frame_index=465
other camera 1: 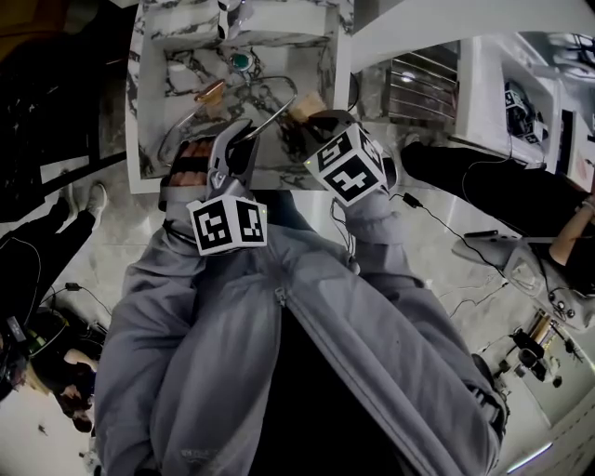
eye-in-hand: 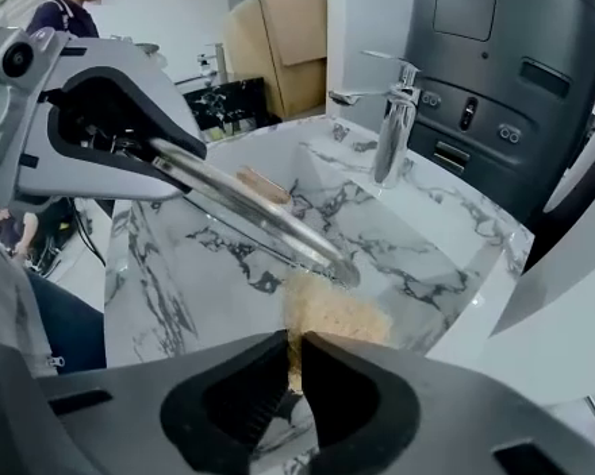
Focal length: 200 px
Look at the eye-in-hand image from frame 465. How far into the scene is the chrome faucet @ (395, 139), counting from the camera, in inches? About 9.7 inches.
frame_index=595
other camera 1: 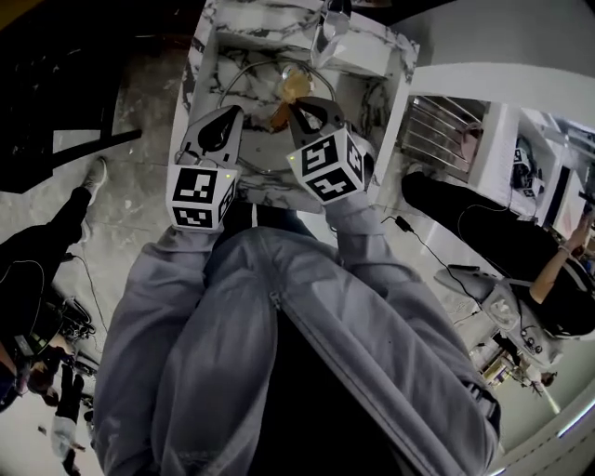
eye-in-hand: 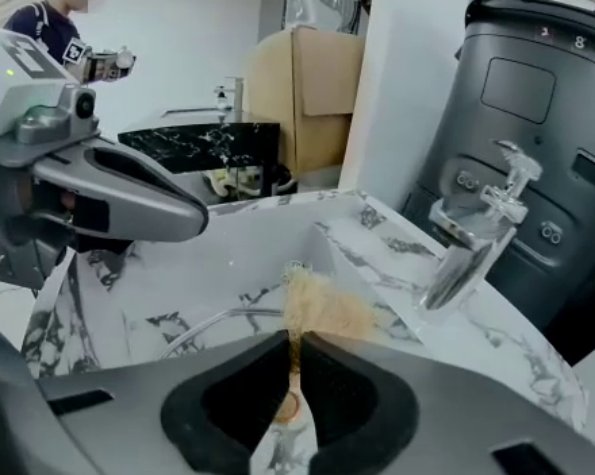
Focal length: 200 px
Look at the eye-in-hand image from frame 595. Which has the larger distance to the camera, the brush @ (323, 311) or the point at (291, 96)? The point at (291, 96) is the farther one.
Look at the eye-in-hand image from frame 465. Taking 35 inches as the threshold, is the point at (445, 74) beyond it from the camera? No
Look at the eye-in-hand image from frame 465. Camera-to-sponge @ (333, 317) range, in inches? 4.5 inches or so.
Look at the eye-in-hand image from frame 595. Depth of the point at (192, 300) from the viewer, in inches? That's 11.9 inches.
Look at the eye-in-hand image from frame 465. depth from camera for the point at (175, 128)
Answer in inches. Approximately 3.6 inches.
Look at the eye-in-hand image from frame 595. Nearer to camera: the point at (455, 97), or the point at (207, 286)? It's the point at (207, 286).
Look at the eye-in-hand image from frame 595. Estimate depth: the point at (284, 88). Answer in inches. It's about 22.6 inches away.
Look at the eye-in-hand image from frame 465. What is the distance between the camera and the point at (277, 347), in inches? It's 3.7 inches away.
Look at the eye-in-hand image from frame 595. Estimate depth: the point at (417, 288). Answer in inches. I'd say 9.3 inches.
